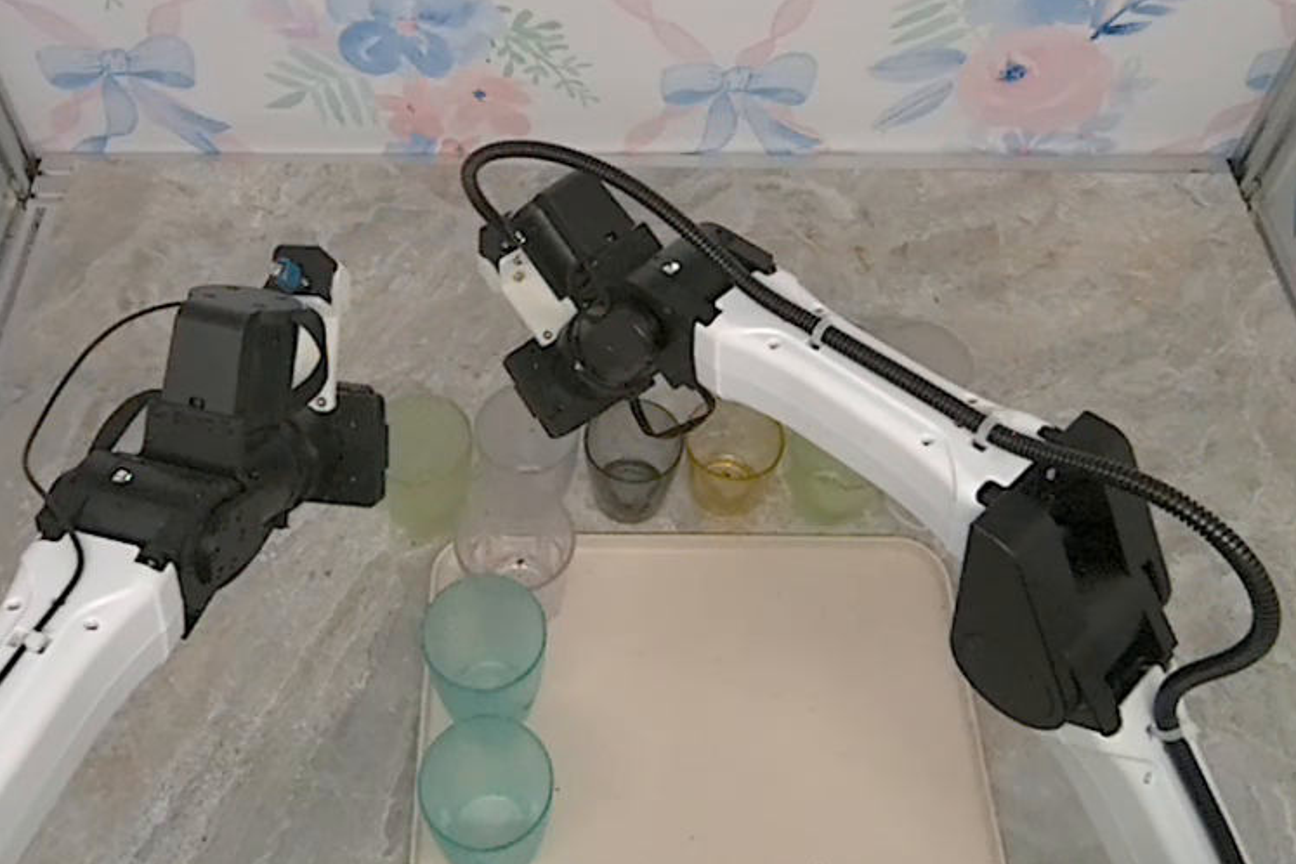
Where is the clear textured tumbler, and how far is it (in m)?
(524, 533), 0.956 m
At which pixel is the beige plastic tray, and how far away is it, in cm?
(788, 734), 89.0 cm
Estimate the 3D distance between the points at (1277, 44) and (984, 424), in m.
0.807
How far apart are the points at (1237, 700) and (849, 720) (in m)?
0.279
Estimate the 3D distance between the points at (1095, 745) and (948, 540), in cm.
11.7
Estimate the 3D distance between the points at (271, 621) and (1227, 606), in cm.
70.5
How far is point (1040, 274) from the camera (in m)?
1.171
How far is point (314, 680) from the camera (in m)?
0.916
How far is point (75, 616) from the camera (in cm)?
52.1
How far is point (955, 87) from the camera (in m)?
1.233
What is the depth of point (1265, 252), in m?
1.246
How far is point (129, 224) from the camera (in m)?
1.209
